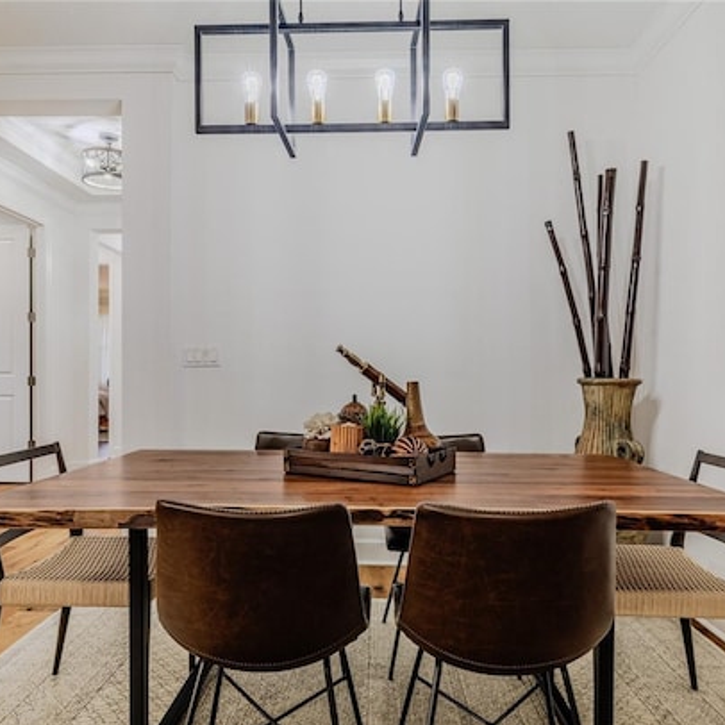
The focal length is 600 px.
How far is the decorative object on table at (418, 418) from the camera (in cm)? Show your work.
Edges: (407, 381), (429, 447)
Actual size ≈ 20.0 cm
Size in the image = √((429 − 407)² + (447 − 381)²) = 70 px
Distance from the camera = focal length × actual size / size in the image = 600 × 20.0 / 70 = 171.4 cm
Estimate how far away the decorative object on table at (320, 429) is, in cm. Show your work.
Edges: (320, 412), (320, 451)
Actual size ≈ 11.2 cm
Size in the image = 451 − 412 = 39 px
Distance from the camera = focal length × actual size / size in the image = 600 × 11.2 / 39 = 172.3 cm
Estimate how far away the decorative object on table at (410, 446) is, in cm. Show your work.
Edges: (391, 447), (429, 447)
Actual size ≈ 10.5 cm
Size in the image = 429 − 391 = 38 px
Distance from the camera = focal length × actual size / size in the image = 600 × 10.5 / 38 = 165.8 cm
